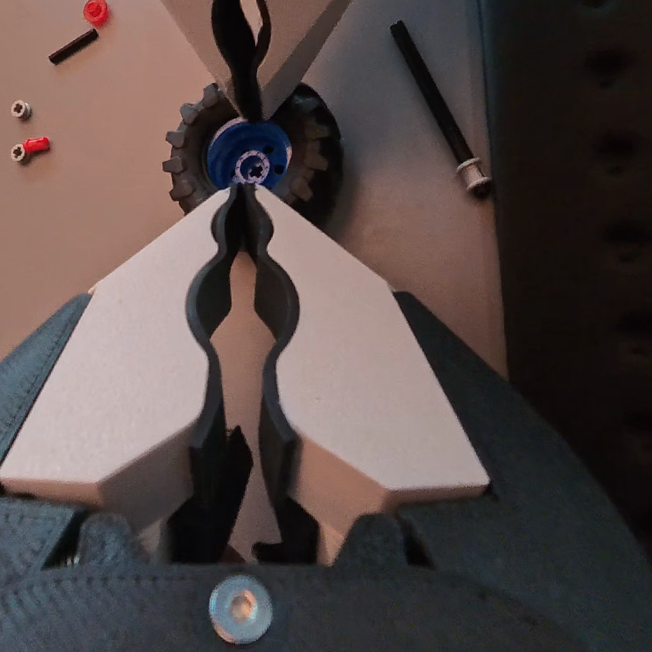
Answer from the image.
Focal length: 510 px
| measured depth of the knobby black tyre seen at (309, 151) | 14.2 centimetres |
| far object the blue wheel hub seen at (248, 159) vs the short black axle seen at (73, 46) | The short black axle |
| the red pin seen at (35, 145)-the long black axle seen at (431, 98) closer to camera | The long black axle |
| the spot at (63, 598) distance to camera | 5.1 centimetres |
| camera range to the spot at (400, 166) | 16.2 centimetres |
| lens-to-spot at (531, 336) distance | 14.4 centimetres |
